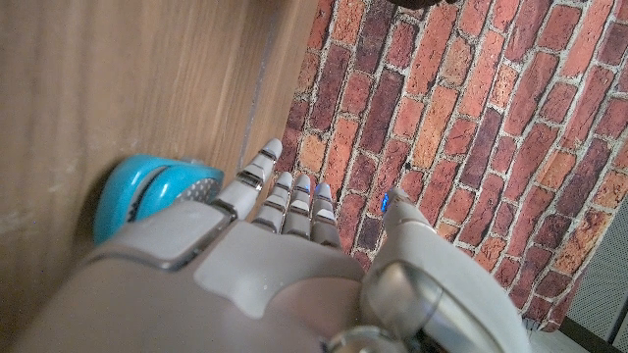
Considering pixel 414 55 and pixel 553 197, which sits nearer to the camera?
pixel 414 55

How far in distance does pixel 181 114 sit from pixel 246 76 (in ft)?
0.356

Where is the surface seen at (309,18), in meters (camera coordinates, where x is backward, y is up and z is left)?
(-0.450, 0.317, 0.018)

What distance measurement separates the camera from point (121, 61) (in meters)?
0.098

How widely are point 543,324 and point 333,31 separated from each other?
983mm

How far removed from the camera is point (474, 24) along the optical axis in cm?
50.5

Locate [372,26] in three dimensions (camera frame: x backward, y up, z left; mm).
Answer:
(-512, 341, -128)

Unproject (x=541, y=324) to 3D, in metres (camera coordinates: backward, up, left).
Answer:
(-0.662, -0.394, -0.678)

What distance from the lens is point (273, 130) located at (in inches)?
16.29

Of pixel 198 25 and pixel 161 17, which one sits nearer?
pixel 161 17

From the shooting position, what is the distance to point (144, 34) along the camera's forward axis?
4.14 inches

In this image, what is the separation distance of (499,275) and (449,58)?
0.574 m

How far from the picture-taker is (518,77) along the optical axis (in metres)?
0.540

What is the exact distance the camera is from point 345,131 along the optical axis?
555mm

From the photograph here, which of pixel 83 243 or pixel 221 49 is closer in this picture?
pixel 83 243

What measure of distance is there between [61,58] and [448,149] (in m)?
0.644

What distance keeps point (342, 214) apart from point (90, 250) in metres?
0.517

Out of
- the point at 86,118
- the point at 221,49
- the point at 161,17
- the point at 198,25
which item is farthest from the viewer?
the point at 221,49

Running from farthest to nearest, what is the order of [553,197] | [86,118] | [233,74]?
[553,197] → [233,74] → [86,118]

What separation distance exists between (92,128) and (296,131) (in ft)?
1.538

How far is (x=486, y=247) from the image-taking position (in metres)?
0.615

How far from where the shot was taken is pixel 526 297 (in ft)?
2.126

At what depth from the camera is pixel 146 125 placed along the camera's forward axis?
4.79 inches
